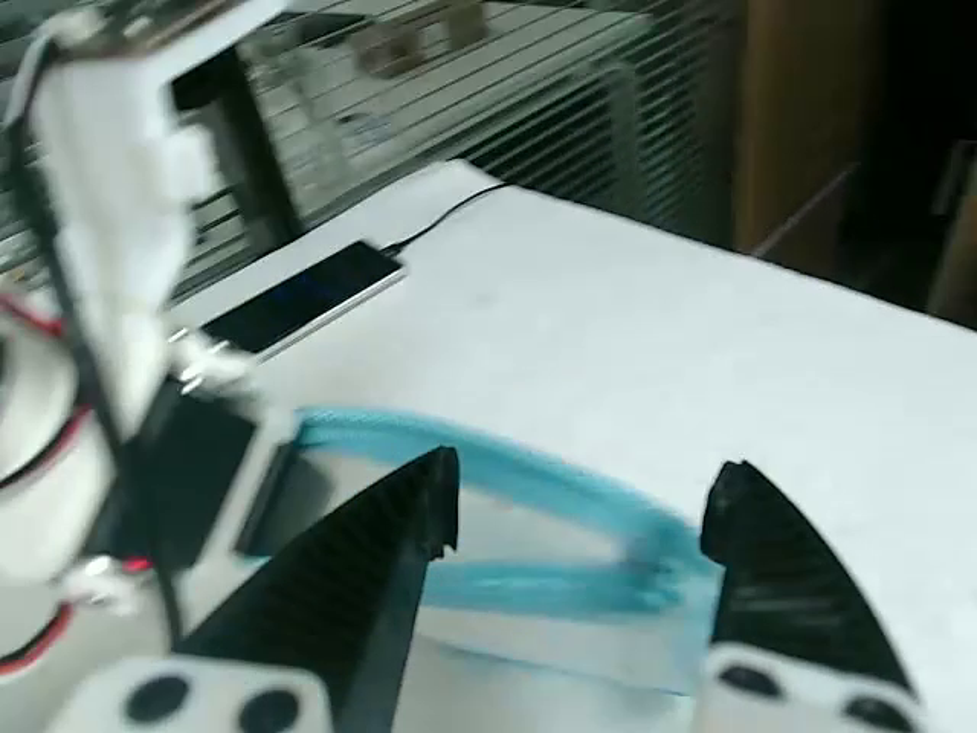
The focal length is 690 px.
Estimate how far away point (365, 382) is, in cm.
47.0
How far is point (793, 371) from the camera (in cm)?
42.2
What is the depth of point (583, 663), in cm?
31.3
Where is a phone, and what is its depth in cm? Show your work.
Position in the image: (296, 306)
Opposite edges: (231, 343), (388, 257)
Span in the image = sqrt((388 - 231)^2 + (343 - 257)^2) = 179 px
Physical span ≈ 14.5 cm
Distance = focal length * physical span / span in the image = 690 * 14.5 / 179 = 55.9 cm
